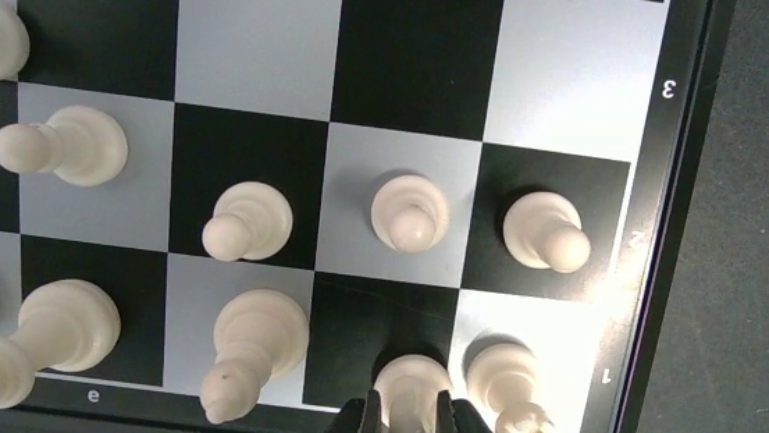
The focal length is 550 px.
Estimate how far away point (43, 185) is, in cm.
11.3
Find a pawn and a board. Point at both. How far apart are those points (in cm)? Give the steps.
Pawn: pixel (78, 144), depth ≈ 10.0 cm
Board: pixel (505, 49), depth ≈ 10.8 cm
Offset across the image ≈ 8.3 cm
Depth offset = 10.8 − 10.0 = 0.8 cm
Total distance = √(offset across the image² + depth offset²) = √(8.3² + 0.8²) = 8.3 cm
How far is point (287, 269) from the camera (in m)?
0.117
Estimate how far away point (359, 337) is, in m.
0.120
